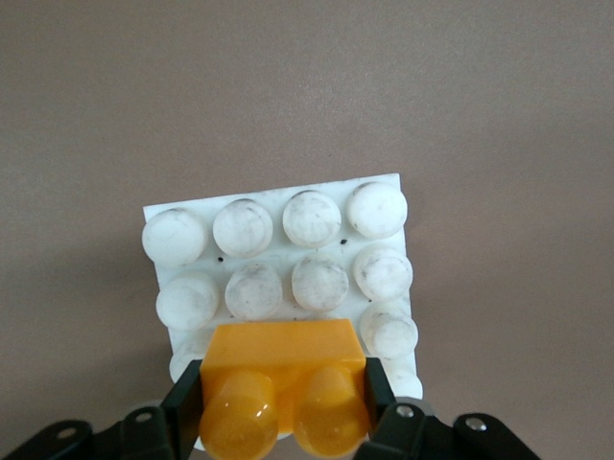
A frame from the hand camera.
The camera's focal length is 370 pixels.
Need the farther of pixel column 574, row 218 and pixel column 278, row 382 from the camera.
Of the pair pixel column 574, row 218 and pixel column 278, row 382, the one farther out is pixel column 574, row 218.

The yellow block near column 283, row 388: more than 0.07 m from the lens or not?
yes

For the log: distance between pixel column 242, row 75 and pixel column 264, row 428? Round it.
Measured point to point, pixel column 242, row 75 and pixel column 264, row 428 are 0.15 m apart.

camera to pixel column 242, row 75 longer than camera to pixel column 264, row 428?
yes

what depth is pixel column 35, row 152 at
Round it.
The estimated depth of pixel column 35, row 152 from the camera is 0.18 m.

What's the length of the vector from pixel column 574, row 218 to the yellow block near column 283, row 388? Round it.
Between pixel column 574, row 218 and the yellow block near column 283, row 388, the distance is 0.18 m.

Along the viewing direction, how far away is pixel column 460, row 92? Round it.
Along the camera's viewing axis, pixel column 460, row 92 is 0.19 m out.

